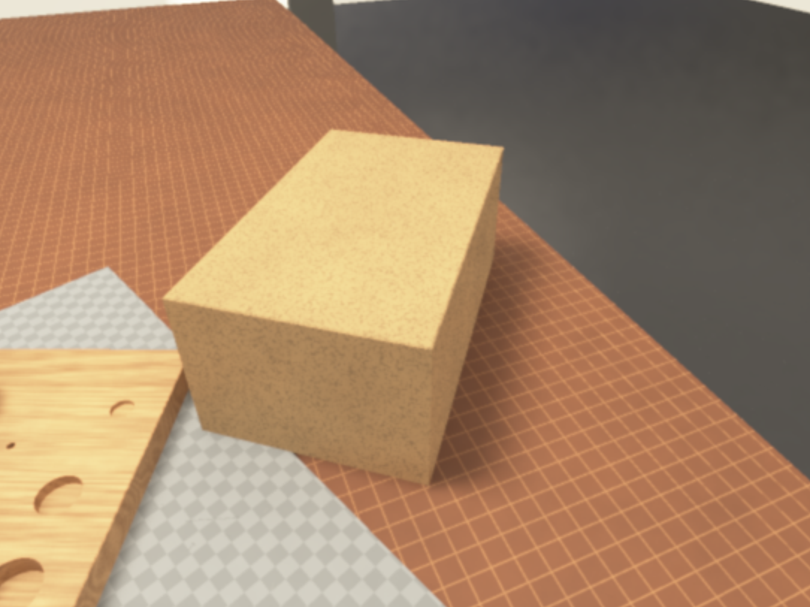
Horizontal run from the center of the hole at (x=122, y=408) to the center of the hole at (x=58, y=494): 5 centimeters
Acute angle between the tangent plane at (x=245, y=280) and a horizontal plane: 0 degrees
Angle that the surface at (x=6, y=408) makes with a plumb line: 90 degrees
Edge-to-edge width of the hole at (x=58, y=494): 2 centimeters
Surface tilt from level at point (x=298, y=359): 90 degrees
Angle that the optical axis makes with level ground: 39 degrees
